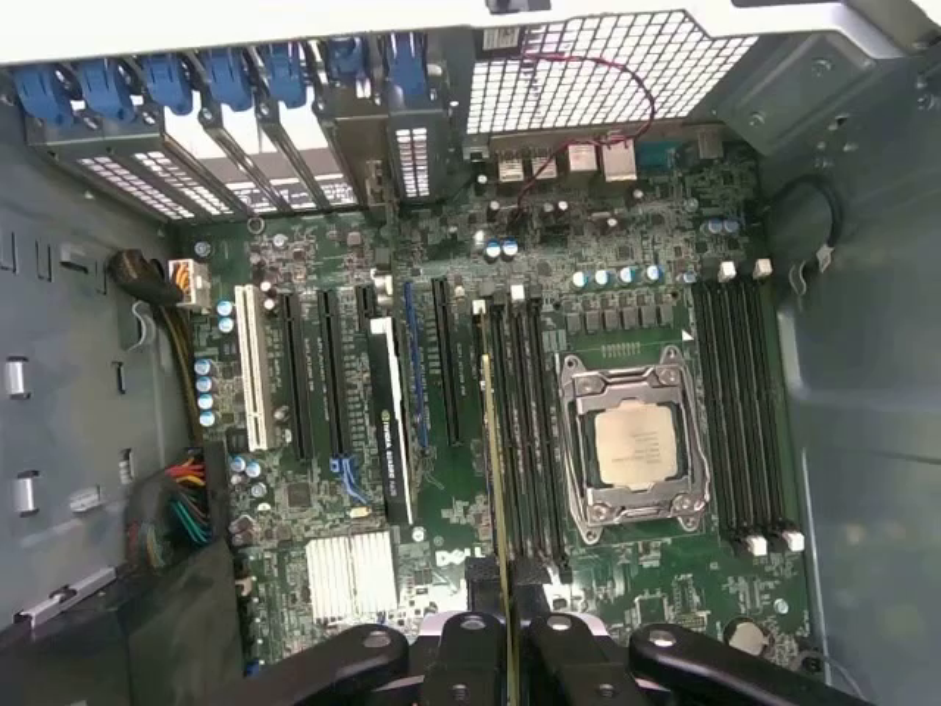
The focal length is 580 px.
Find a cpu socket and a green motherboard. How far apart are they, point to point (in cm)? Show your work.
Cpu socket: at (632, 447), depth ≈ 31.3 cm
Green motherboard: at (590, 241), depth ≈ 32.4 cm
Difference in the image plane ≈ 11.5 cm
Depth difference = 32.4 − 31.3 = 1.1 cm
Distance = √(difference in the image plane² + depth difference²) = √(11.5² + 1.1²) = 11.6 cm
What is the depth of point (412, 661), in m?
0.108
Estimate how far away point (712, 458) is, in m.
0.321
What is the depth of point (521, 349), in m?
0.316
